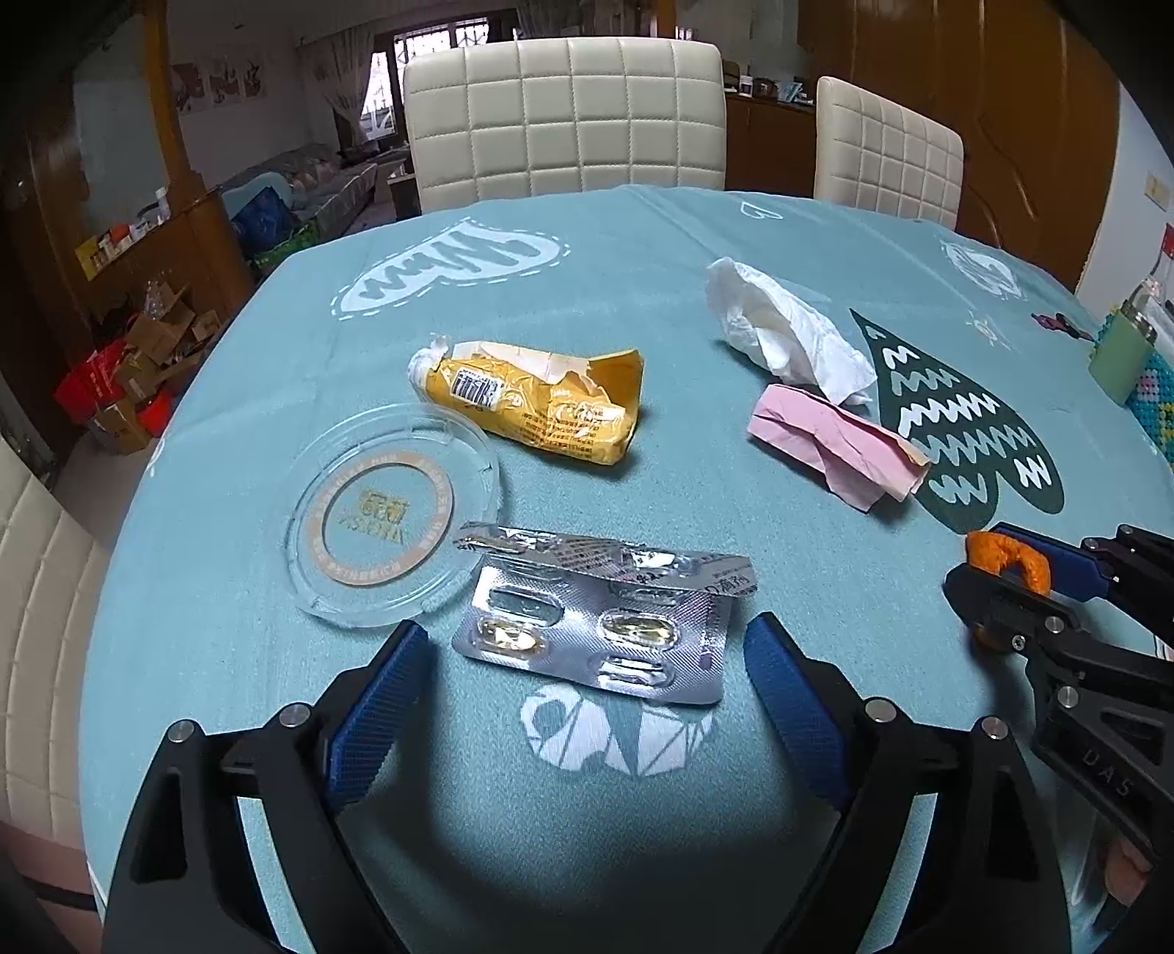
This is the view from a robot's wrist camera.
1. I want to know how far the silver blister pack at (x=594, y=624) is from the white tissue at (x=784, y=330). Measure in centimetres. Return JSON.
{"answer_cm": 12.8}
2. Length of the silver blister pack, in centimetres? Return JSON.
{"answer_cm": 7.3}
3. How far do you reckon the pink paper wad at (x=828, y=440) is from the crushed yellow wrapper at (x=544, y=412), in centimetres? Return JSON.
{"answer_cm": 9.8}
